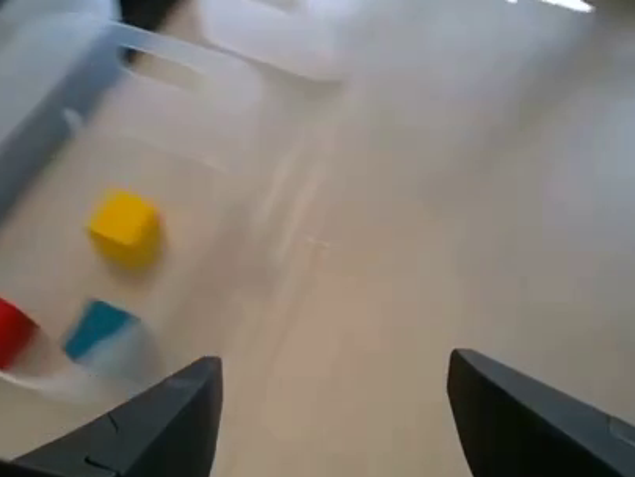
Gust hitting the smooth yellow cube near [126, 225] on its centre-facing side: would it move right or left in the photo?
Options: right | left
left
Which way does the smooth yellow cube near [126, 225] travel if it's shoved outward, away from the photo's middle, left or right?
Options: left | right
left
